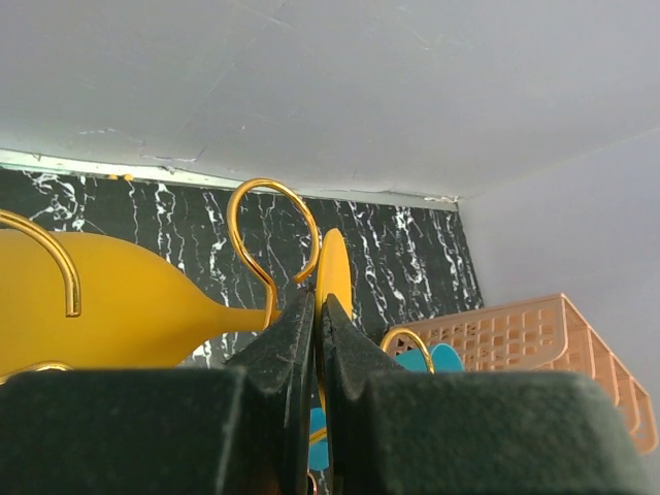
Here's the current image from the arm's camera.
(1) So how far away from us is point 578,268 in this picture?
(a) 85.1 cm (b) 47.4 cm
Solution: a
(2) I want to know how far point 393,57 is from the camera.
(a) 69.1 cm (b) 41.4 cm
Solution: b
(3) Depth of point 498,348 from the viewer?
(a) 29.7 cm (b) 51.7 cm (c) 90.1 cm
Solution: b
